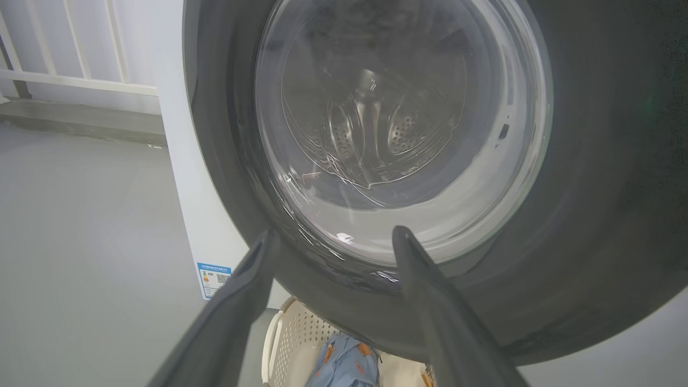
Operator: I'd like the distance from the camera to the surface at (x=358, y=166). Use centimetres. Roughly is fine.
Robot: I'd say 42 centimetres.
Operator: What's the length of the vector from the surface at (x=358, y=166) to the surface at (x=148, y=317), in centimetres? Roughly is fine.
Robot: 52 centimetres
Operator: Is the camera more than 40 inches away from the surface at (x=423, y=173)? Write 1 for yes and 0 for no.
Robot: 0
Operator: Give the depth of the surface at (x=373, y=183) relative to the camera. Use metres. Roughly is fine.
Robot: Maybe 0.43 metres.
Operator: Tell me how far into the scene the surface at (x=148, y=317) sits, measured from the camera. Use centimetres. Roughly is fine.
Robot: Around 51 centimetres.
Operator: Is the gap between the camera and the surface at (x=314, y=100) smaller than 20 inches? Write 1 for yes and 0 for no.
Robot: 1
